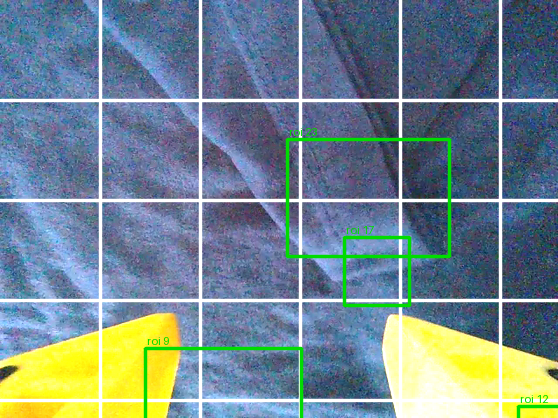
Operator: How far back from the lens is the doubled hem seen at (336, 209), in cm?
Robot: 10.8 cm.
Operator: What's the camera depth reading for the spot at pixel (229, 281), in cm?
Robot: 12.7 cm.
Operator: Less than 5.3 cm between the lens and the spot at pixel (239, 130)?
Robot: No.
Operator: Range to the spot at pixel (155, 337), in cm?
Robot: 7.8 cm.
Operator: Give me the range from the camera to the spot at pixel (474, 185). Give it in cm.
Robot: 10.4 cm.
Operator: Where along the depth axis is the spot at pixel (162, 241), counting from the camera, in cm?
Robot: 13.0 cm.
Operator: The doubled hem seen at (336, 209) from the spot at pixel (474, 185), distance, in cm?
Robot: 4.3 cm.
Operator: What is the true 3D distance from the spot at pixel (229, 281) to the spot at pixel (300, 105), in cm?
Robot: 6.7 cm.
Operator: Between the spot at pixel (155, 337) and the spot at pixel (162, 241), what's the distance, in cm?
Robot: 5.7 cm.
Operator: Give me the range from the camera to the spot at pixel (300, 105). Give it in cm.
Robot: 10.7 cm.
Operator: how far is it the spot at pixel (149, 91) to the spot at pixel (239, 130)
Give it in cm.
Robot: 3.6 cm.
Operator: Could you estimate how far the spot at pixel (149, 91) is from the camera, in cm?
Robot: 11.9 cm.
